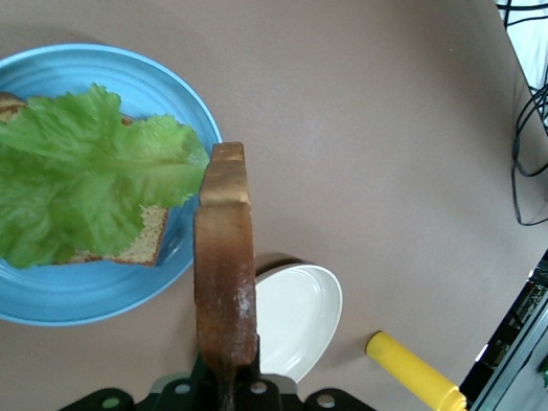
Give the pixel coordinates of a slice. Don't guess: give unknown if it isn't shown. (x=226, y=273)
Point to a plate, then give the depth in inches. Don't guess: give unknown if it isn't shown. (x=65, y=298), 12 inches
